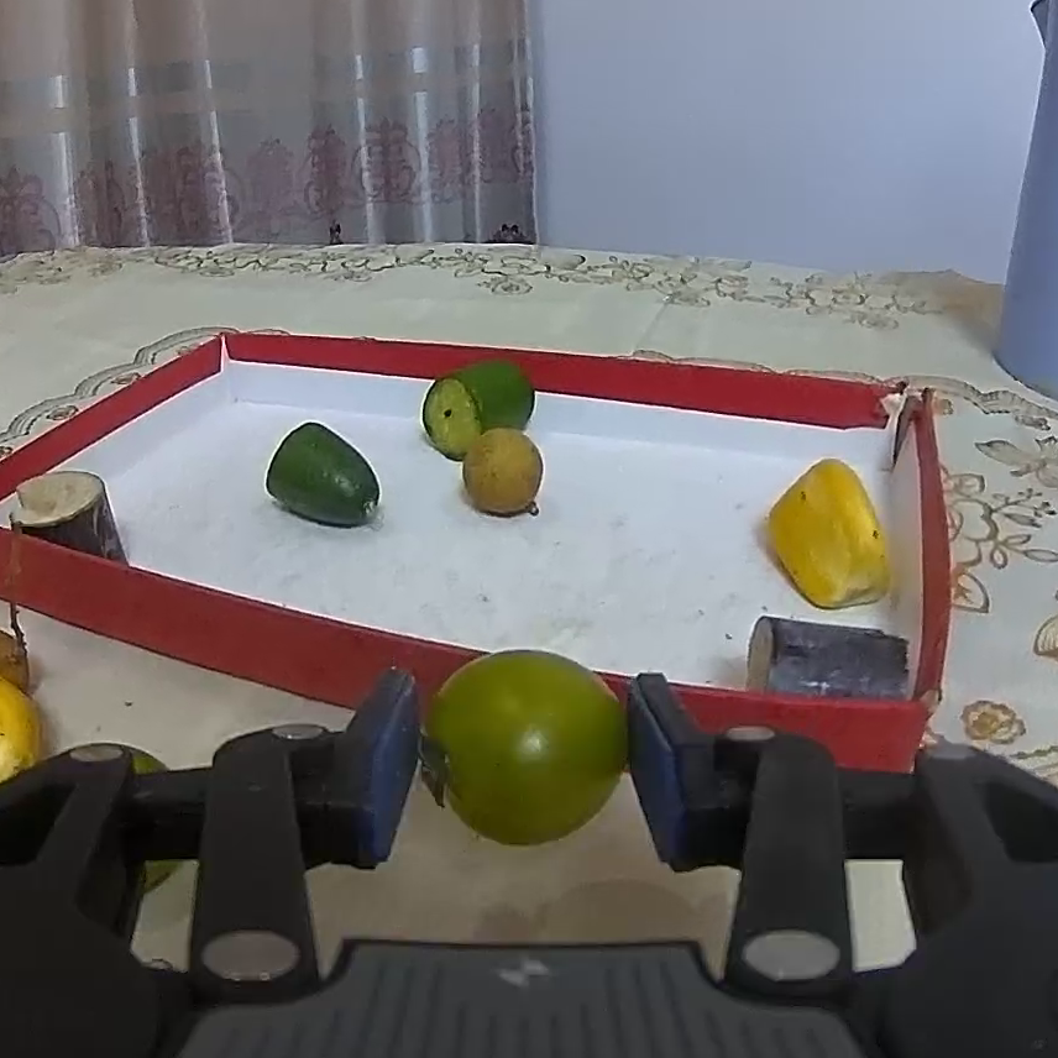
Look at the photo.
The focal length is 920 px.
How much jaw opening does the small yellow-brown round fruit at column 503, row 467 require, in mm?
About 28 mm across.
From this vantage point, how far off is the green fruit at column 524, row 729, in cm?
Its depth is about 12 cm.
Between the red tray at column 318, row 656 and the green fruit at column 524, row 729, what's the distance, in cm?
Close to 12 cm.
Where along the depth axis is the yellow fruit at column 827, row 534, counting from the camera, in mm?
Around 269 mm.
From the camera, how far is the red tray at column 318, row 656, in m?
The red tray at column 318, row 656 sits about 0.23 m away.
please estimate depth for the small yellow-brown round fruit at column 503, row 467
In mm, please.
Its depth is about 317 mm.
